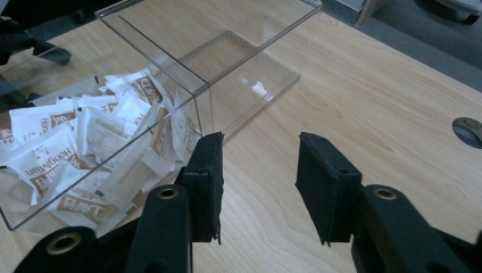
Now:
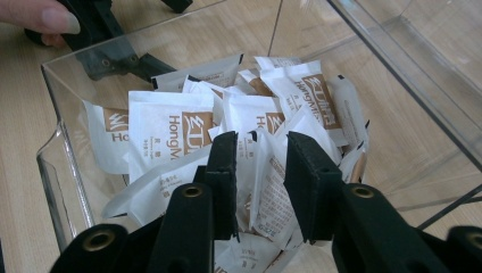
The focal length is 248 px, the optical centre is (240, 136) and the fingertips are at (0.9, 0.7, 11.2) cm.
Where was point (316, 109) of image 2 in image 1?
[143, 94]
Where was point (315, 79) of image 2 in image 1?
[144, 79]
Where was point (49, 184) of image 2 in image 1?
out of view
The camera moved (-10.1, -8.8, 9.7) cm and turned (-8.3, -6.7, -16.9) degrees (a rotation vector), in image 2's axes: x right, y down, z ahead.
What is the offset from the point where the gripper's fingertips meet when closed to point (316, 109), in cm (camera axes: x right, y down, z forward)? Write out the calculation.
In image 1: (143, 94)
Lens distortion: small
With the camera's turn undone = (143, 94) rotated by (8.3, 6.7, 16.9) degrees = (193, 36)
Parallax in x = 193 - 316 = -123 px
Pixels from centre = 193 - 240 = -47 px
Depth = (focal length × move right - pixels from centre × move ahead) / parallax = (248 × (-10.1) - (-47) × 9.7) / (-123) = (-2504.8 - (-455.9)) / (-123) = -2048.9 / (-123) = 16.7 cm
Right of the camera = (x - centre x) × depth / focal length = (316 - 240) × 16.7 / 248 = 5.1 cm
Down from the camera = (y - centre y) × depth / focal length = (109 - 136) × 16.7 / 248 = -1.8 cm
From the fingertips = (right, down, depth) - fingertips = (5.1, -1.8, 16.7) - (0.9, 0.7, 11.2) = (4.2, -2.5, 5.5) cm
Would the fingertips close on that exact spot? no
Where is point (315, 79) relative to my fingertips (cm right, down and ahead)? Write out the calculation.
In image 1: (144, 79)
Lens distortion: small
With the camera's turn undone = (144, 79) rotated by (8.3, 6.7, 16.9) degrees = (198, 21)
Parallax in x = 198 - 315 = -117 px
Pixels from centre = 198 - 240 = -42 px
Depth = (focal length × move right - pixels from centre × move ahead) / parallax = (248 × (-10.1) - (-42) × 9.7) / (-117) = (-2504.8 - (-407.4)) / (-117) = -2097.4 / (-117) = 17.9 cm
Right of the camera = (x - centre x) × depth / focal length = (315 - 240) × 17.9 / 248 = 5.4 cm
Down from the camera = (y - centre y) × depth / focal length = (79 - 136) × 17.9 / 248 = -4.1 cm
From the fingertips = (right, down, depth) - fingertips = (5.4, -4.1, 17.9) - (0.9, 0.7, 11.2) = (4.5, -4.8, 6.7) cm
Would the fingertips close on that exact spot? no
